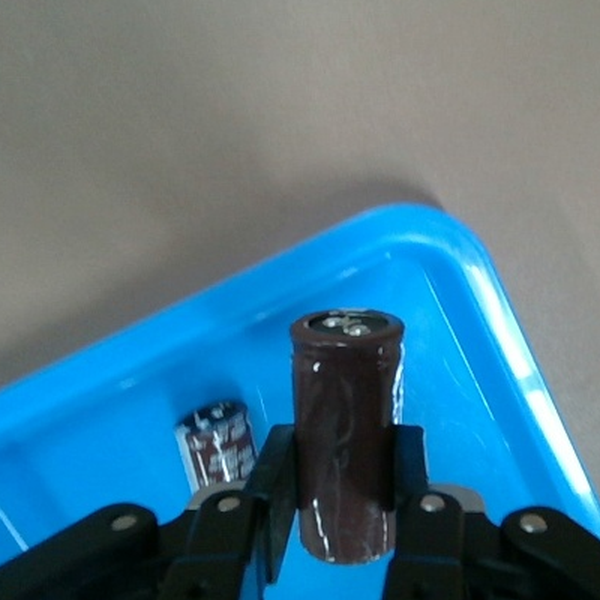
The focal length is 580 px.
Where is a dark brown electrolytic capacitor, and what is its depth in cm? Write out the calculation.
Position in the image: (348, 350)
Edges: (347, 309), (347, 563)
Size in pixels = 563 − 309 = 254 px
Physical size ≈ 6.4 cm
Depth = focal length × physical size ÷ size in pixels = 580 × 6.4 ÷ 254 = 14.6 cm
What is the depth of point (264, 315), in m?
0.23
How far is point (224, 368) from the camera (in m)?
0.24
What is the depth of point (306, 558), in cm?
26.7
